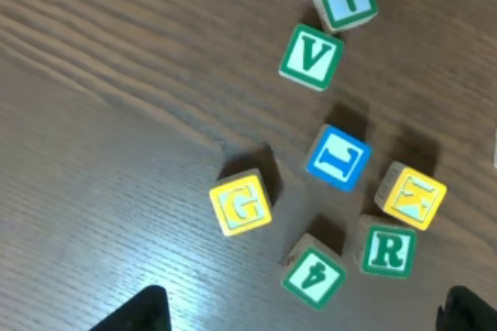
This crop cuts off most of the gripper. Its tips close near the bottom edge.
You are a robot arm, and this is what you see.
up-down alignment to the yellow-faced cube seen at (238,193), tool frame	83 mm down
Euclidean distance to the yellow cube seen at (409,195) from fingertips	211 mm
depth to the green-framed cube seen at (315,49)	286 mm
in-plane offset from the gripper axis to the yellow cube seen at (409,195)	66 mm to the right, 87 mm down
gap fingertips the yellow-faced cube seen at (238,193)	198 mm
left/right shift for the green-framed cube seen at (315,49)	9 mm to the right
